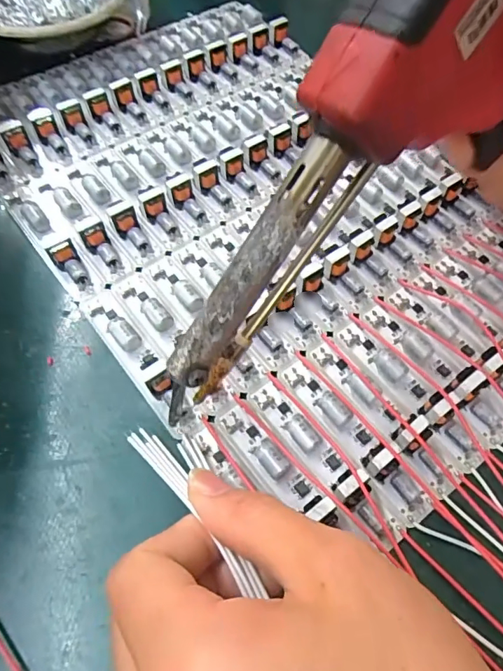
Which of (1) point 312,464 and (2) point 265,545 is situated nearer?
(2) point 265,545

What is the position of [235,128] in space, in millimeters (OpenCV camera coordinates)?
(-7, -107, 260)

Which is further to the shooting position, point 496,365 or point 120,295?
point 120,295

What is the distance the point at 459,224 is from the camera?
0.758 ft

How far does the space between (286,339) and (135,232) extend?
0.278 ft

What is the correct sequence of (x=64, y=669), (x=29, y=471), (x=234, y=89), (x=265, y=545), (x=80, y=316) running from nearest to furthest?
1. (x=265, y=545)
2. (x=64, y=669)
3. (x=29, y=471)
4. (x=80, y=316)
5. (x=234, y=89)

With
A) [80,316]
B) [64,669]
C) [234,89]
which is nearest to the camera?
[64,669]

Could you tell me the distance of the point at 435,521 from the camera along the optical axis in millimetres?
162

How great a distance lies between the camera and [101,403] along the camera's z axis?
19.1 centimetres

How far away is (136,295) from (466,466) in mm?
149

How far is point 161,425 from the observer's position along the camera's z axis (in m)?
0.182

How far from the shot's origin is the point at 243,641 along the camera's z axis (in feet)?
0.301

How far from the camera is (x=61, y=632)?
151mm

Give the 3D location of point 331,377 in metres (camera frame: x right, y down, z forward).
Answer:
(0.032, 0.018, 0.191)

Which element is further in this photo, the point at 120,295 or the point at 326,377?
the point at 120,295

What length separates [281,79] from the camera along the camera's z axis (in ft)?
0.936

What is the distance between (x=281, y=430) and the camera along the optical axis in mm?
181

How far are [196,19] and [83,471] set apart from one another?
0.930 feet

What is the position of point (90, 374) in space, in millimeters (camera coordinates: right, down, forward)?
(-63, 17, 197)

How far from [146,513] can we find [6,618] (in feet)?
0.166

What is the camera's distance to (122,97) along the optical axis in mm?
270

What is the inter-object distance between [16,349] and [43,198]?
3.24 inches
